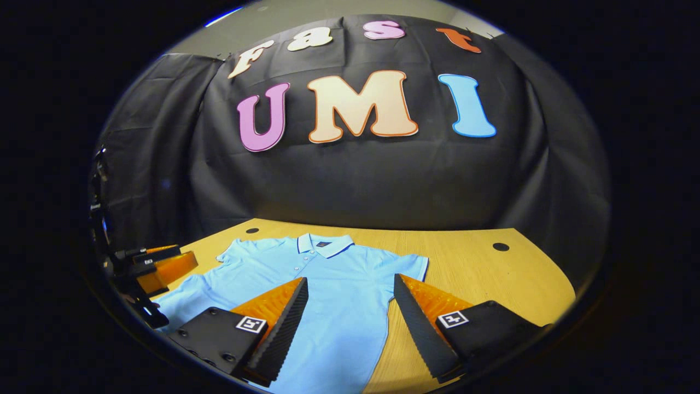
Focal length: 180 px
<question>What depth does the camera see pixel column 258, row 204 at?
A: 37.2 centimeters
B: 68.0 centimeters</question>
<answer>B</answer>
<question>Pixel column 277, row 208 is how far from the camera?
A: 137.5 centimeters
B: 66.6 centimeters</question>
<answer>B</answer>
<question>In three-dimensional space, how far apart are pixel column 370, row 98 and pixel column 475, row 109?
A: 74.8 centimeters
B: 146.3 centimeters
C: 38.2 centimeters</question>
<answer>C</answer>
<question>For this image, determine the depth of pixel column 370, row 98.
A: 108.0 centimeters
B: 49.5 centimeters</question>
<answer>B</answer>
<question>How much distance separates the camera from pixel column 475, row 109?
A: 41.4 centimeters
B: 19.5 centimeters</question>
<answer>A</answer>
